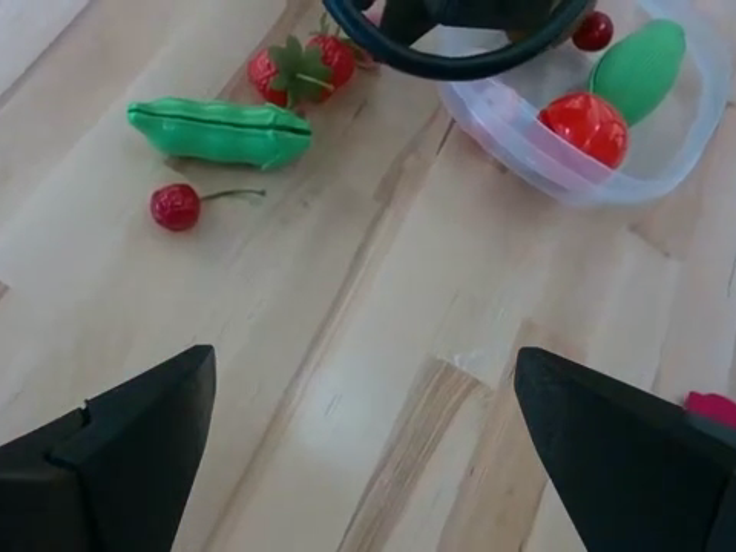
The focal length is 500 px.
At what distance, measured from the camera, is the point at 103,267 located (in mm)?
235

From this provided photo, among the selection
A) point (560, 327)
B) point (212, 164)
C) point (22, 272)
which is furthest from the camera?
point (560, 327)

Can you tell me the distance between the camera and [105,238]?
23.9 cm

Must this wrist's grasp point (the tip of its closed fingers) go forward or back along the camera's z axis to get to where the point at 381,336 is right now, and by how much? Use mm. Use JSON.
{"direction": "forward", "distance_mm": 154}

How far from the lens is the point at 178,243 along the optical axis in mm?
248

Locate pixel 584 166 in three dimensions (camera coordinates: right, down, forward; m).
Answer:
(0.113, -0.058, 0.272)

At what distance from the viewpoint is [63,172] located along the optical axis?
0.795 feet

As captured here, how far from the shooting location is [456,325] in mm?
277

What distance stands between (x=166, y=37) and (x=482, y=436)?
285 millimetres

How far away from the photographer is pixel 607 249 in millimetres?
322

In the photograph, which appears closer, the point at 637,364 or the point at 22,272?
the point at 22,272

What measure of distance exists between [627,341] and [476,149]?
0.145 metres

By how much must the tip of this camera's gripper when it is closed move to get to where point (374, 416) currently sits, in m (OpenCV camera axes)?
(0.003, 0.050, 0.141)

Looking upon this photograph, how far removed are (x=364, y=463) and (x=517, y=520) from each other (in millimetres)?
84

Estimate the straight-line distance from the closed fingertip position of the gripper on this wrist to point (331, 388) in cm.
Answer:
14.5

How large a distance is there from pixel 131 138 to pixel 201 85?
5.2 centimetres

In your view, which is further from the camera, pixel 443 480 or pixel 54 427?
pixel 443 480

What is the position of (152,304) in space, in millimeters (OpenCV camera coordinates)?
(-106, 14, 236)

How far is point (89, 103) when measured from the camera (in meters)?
0.257

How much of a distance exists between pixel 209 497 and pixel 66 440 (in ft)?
0.592

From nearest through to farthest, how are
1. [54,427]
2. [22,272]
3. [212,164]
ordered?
[54,427] → [22,272] → [212,164]

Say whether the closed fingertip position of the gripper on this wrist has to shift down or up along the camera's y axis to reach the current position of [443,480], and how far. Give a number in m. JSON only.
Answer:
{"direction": "down", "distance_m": 0.082}

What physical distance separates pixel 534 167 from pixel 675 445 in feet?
0.764

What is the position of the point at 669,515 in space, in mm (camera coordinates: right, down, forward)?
(40, 32, 70)

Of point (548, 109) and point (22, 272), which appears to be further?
point (548, 109)

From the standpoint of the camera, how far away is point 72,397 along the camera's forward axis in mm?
215

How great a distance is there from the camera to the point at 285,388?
243mm
